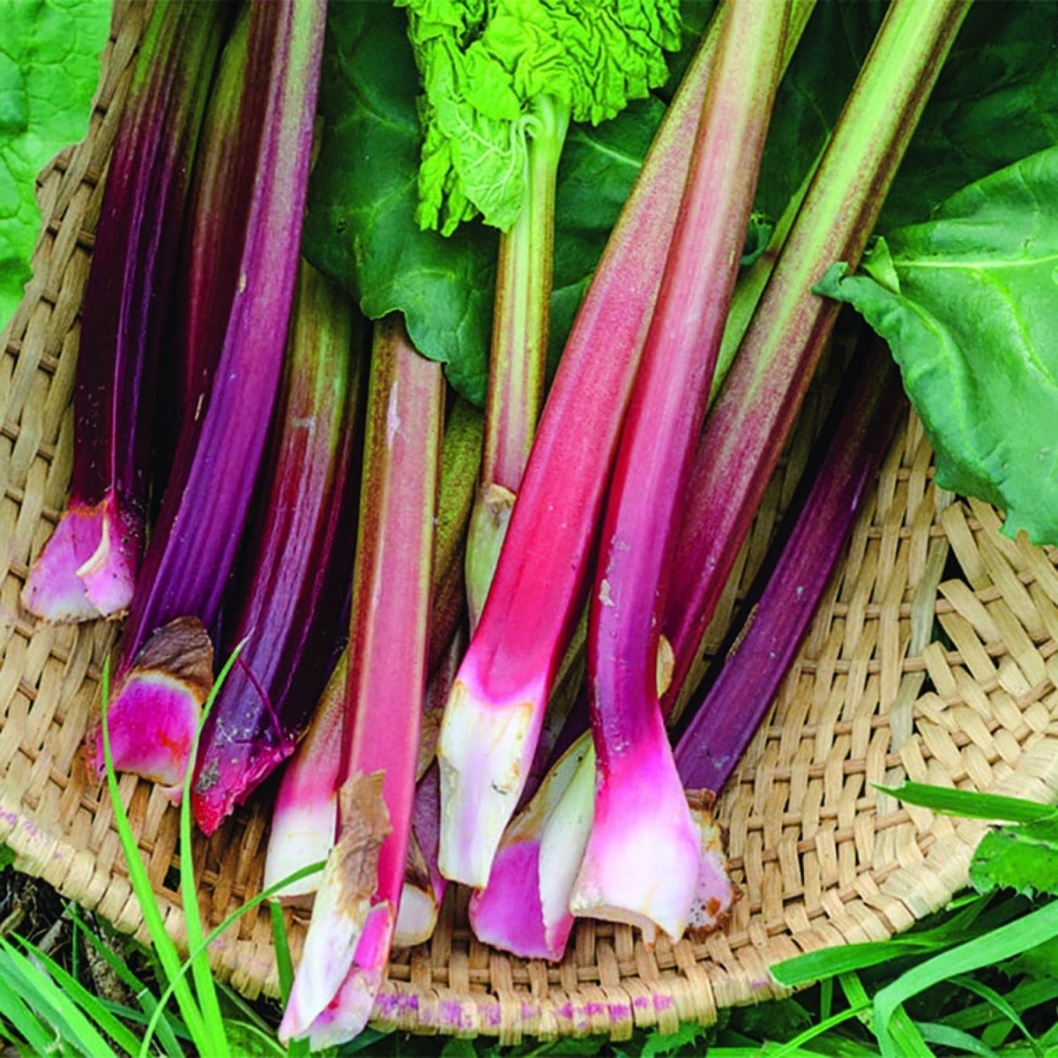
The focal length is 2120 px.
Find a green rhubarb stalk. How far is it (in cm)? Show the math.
Position in the image: (517, 349)
Edges: (471, 629), (551, 100)
Span in the image = sqrt((551 - 471)^2 + (629 - 100)^2) = 535 px
True span: about 19.4 cm
Depth = focal length * true span / span in the image = 2120 * 19.4 / 535 = 76.9 cm
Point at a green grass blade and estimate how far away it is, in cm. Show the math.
Position in the image: (146, 890)
Edges: (108, 658), (200, 1048)
Span in the image = sqrt((200 - 108)^2 + (1048 - 658)^2) = 401 px
True span: about 13.4 cm
Depth = focal length * true span / span in the image = 2120 * 13.4 / 401 = 70.8 cm
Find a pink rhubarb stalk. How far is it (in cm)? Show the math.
Position in the image: (559, 515)
Edges: (450, 877), (704, 46)
Span in the image = sqrt((704 - 450)^2 + (877 - 46)^2) = 869 px
True span: about 29.9 cm
Depth = focal length * true span / span in the image = 2120 * 29.9 / 869 = 72.9 cm
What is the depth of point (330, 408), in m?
0.795
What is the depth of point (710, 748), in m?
0.807
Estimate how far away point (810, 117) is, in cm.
82.2
